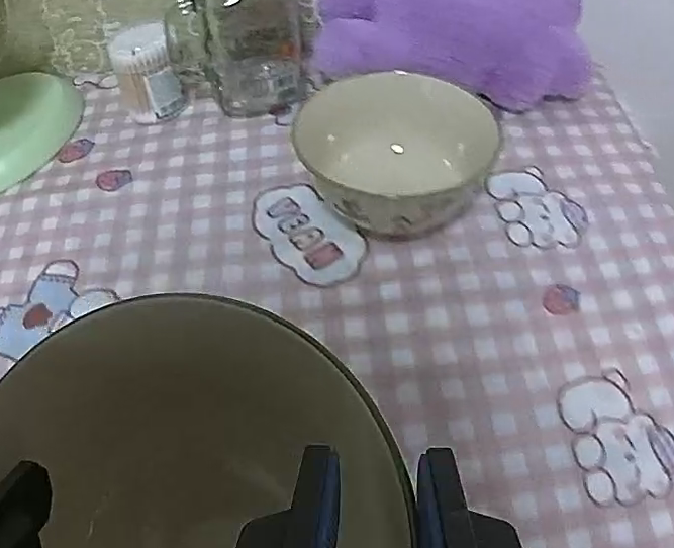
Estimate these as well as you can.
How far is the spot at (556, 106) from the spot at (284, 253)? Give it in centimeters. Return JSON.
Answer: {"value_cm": 27.2}
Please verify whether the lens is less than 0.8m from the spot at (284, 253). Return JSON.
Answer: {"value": true}
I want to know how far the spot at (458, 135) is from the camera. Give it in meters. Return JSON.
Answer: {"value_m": 0.394}
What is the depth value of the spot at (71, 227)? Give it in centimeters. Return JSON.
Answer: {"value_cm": 43.2}
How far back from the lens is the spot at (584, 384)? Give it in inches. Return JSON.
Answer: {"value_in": 13.0}
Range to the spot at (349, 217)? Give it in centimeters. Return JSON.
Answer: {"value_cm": 37.9}
